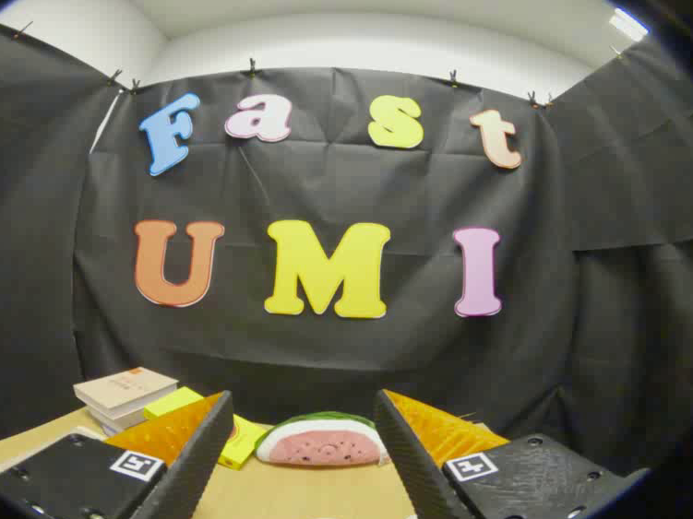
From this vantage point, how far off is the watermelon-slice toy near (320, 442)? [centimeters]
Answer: Roughly 50.2 cm.
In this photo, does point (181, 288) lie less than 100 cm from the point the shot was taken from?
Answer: yes
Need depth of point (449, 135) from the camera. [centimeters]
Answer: Roughly 92.6 cm from the viewpoint.
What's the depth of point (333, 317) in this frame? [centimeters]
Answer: Point (333, 317) sits about 83.2 cm away.
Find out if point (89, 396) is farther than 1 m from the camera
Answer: no
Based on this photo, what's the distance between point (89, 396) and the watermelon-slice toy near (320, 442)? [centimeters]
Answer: Around 56.7 cm.
